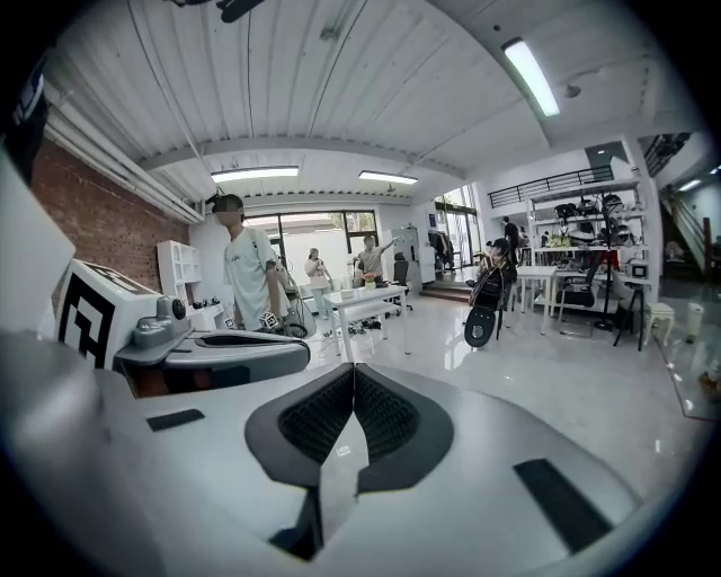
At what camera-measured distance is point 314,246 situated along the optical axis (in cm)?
417.7

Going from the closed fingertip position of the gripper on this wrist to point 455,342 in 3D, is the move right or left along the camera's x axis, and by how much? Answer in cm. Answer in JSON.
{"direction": "right", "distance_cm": 124.5}

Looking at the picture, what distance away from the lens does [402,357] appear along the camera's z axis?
1801 millimetres

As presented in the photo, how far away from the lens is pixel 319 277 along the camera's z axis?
3.197 metres

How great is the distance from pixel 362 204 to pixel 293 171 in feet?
8.384

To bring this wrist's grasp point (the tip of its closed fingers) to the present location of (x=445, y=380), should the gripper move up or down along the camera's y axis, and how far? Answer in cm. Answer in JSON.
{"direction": "down", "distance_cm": 81.7}

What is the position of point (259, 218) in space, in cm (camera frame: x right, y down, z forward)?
(-228.4, -153.7, 359.4)

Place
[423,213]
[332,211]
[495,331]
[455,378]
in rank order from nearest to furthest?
[455,378], [495,331], [332,211], [423,213]

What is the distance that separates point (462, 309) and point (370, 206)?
3439 millimetres

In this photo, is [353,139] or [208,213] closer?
[353,139]

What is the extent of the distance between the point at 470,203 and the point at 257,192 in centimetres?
593.4

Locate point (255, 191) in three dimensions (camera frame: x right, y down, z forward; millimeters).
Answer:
(-2084, -1900, 2978)

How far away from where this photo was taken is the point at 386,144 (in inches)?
86.50

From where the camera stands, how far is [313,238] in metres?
4.152

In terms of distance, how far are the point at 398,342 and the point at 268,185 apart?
3.639m

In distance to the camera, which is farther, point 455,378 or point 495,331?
point 495,331

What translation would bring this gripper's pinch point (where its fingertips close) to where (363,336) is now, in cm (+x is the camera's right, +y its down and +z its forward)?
(11.7, 76.2, 240.9)

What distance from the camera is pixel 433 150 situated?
2255 mm

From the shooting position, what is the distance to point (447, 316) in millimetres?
2734

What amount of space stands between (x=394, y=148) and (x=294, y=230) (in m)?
2.846

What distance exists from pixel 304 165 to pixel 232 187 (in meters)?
1.489

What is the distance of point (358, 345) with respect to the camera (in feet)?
7.414

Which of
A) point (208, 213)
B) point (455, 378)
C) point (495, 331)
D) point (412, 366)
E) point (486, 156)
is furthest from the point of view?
point (208, 213)

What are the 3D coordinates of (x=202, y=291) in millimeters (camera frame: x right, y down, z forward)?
(-3201, 179, 2837)

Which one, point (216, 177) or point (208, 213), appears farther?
point (208, 213)

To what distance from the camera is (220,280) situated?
120.58 inches

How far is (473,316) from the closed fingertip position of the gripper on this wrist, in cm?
212.4
